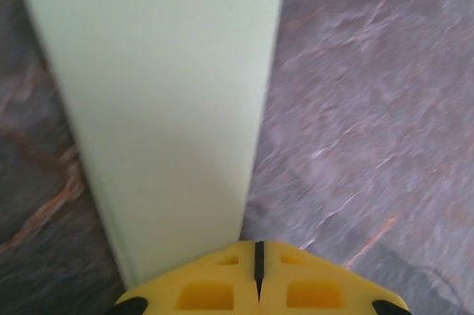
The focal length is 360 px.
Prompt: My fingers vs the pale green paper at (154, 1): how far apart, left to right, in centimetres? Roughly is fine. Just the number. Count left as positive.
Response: +2

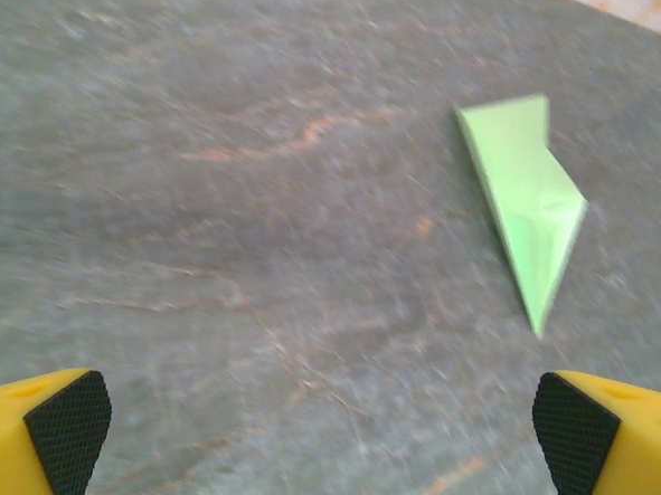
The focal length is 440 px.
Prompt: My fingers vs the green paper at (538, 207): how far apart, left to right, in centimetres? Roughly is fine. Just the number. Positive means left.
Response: -18

